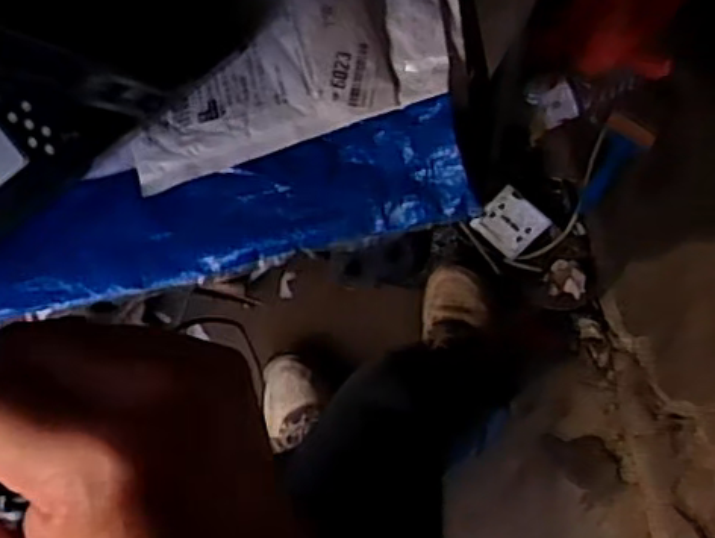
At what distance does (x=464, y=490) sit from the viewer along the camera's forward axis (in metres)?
1.276

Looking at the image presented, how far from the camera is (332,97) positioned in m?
0.455

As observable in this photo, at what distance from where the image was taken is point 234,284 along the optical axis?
133.9cm

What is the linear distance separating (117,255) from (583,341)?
3.064 ft

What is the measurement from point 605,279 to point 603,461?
261mm

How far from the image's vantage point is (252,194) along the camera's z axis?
0.475 m

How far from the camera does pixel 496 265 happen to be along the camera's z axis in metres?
1.271

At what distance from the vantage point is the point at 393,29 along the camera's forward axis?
1.539ft

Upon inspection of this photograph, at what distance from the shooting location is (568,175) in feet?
4.126

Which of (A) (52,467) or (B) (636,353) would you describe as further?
(B) (636,353)

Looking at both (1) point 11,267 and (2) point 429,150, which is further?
(1) point 11,267

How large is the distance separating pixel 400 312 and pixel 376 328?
43 mm

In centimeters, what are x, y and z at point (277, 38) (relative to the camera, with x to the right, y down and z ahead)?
(-4.3, -12.5, 48.0)

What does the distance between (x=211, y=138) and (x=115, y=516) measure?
0.293 metres

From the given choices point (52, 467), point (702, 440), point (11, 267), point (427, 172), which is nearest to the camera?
point (52, 467)

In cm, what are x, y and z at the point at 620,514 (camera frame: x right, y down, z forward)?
(37.3, 34.8, 126.1)

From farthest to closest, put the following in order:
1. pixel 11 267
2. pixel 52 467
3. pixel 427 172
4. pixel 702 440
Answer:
pixel 702 440, pixel 11 267, pixel 427 172, pixel 52 467

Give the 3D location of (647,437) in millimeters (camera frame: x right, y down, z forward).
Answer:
(406, 235, 1237)

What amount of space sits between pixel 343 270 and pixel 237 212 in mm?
833

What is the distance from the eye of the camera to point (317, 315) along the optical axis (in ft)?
4.350

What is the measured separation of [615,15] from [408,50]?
740 millimetres

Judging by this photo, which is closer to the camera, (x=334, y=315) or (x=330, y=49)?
(x=330, y=49)

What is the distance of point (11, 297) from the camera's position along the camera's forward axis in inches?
19.55
